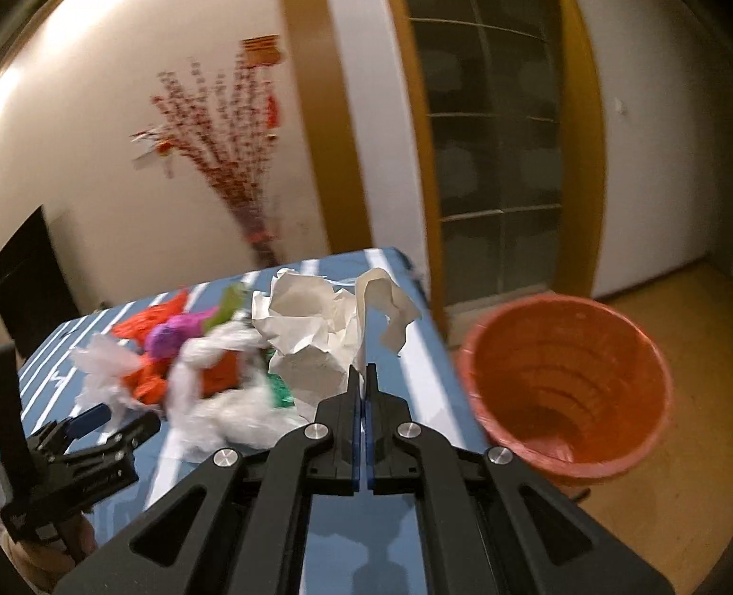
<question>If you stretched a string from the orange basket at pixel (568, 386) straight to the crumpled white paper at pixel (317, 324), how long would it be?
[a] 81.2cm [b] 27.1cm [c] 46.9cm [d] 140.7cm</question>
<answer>c</answer>
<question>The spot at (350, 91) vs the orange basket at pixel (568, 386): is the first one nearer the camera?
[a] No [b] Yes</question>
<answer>a</answer>
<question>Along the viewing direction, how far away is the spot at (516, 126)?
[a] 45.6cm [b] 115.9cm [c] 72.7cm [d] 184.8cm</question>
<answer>b</answer>
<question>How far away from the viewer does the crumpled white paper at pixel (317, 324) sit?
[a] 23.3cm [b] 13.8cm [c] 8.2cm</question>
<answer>b</answer>
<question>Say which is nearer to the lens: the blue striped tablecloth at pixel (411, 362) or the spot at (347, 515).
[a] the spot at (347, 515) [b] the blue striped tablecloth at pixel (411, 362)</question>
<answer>a</answer>
